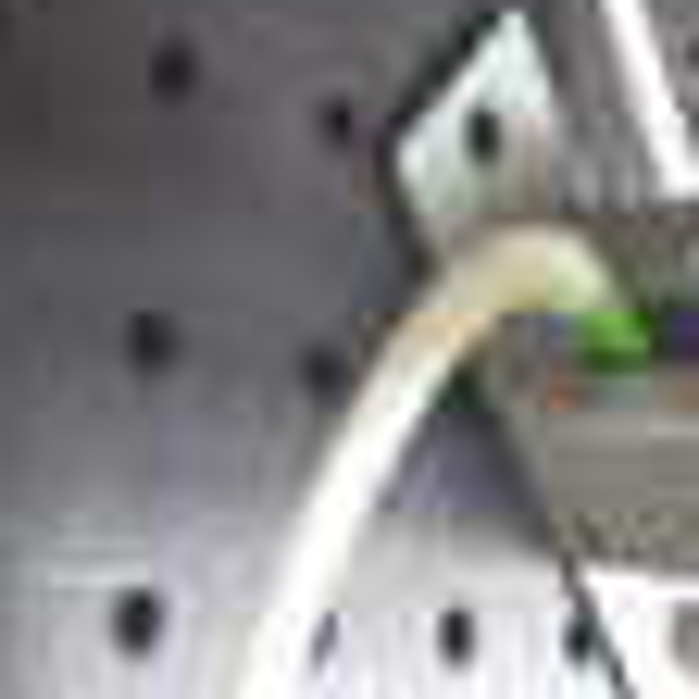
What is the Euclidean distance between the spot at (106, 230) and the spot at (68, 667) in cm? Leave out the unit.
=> 4
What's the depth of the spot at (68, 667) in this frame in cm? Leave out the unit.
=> 15
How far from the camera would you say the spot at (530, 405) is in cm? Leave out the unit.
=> 18
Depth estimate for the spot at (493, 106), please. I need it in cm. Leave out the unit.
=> 18
